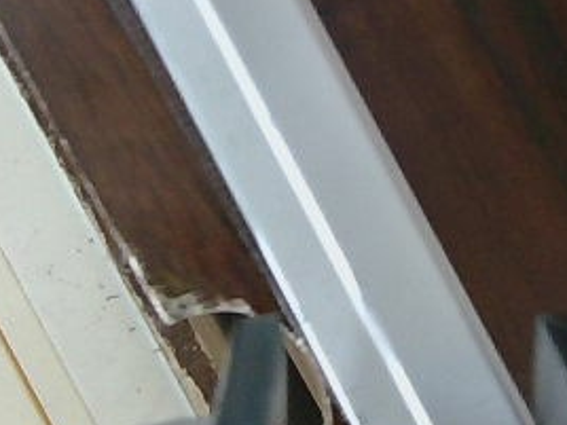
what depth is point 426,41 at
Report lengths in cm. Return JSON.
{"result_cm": 19.3}

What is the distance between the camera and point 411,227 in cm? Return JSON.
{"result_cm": 14.8}

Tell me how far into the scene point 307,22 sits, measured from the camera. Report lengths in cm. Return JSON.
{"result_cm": 14.7}

